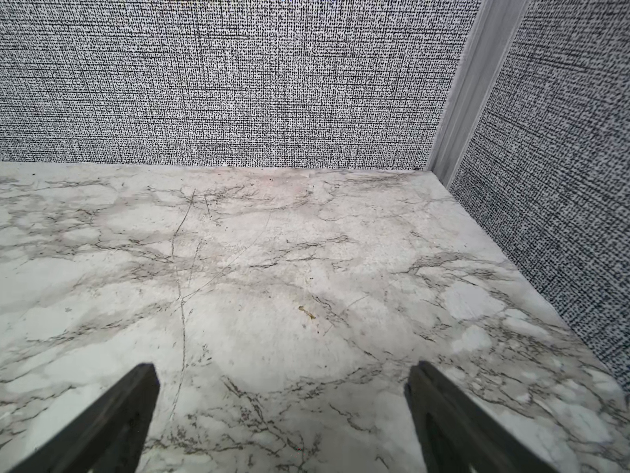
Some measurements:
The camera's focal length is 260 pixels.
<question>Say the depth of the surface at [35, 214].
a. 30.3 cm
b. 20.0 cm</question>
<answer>a. 30.3 cm</answer>
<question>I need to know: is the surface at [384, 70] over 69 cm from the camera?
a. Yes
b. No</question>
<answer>b. No</answer>
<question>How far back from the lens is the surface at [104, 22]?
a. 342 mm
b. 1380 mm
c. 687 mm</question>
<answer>a. 342 mm</answer>
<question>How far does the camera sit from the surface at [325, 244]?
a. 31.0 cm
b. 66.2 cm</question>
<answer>a. 31.0 cm</answer>
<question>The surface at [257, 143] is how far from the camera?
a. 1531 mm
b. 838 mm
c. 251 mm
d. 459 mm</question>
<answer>d. 459 mm</answer>
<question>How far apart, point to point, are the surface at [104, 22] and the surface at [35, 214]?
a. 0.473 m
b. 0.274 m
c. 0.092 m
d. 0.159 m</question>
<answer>b. 0.274 m</answer>
